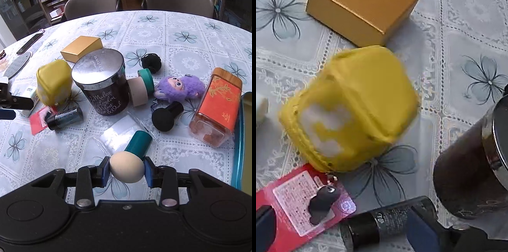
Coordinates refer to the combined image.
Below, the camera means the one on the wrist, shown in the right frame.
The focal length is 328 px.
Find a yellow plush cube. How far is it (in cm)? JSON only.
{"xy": [352, 110], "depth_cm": 19.3}
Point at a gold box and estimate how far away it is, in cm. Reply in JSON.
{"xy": [361, 0], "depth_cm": 30.1}
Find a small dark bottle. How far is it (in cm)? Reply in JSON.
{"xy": [387, 224], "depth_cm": 22.8}
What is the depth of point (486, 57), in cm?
37.1
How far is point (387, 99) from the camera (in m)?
0.20
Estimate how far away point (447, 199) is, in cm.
26.4
